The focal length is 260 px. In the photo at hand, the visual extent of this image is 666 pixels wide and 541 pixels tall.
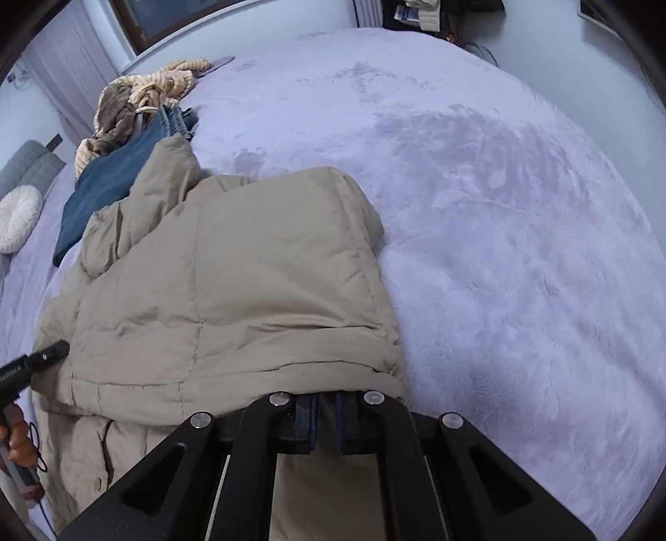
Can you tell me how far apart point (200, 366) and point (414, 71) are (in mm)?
557

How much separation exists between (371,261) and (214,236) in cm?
9.7

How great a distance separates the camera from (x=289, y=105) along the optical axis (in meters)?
0.345

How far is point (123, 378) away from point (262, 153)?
0.831 feet

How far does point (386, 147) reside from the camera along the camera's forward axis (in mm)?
229

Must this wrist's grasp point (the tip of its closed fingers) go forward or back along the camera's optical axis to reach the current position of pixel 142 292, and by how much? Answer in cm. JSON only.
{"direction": "forward", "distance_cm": 2.3}

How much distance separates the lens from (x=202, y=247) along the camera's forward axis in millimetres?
150

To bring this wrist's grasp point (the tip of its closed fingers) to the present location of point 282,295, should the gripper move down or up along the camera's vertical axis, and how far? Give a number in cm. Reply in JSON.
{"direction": "up", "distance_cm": 3.1}

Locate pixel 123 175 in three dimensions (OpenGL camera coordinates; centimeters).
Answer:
(-40.0, 21.4, -35.4)

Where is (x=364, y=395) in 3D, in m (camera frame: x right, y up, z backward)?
(0.014, -0.040, -0.085)

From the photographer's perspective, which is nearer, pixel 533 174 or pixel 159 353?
pixel 159 353

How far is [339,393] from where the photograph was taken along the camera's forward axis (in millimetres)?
90

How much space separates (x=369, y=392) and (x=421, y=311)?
85mm

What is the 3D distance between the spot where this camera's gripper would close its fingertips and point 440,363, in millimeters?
69

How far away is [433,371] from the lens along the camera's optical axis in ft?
0.447

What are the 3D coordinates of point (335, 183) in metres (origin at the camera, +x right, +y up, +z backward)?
(0.006, 0.061, -0.148)

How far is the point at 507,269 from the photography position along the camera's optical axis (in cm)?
15.1

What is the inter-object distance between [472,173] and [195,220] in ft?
0.789

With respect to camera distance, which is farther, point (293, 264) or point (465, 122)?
point (465, 122)

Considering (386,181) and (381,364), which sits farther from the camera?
(386,181)

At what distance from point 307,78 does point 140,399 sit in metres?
0.585

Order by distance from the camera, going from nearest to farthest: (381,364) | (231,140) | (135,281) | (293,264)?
(381,364) → (293,264) → (135,281) → (231,140)

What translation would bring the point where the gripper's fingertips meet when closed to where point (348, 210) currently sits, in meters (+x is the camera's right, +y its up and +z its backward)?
(0.012, 0.078, -0.011)

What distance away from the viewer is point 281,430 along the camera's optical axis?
0.072 meters

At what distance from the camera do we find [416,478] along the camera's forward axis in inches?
1.80

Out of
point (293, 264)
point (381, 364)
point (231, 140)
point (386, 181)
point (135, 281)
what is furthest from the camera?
point (231, 140)

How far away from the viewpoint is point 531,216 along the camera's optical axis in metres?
0.160
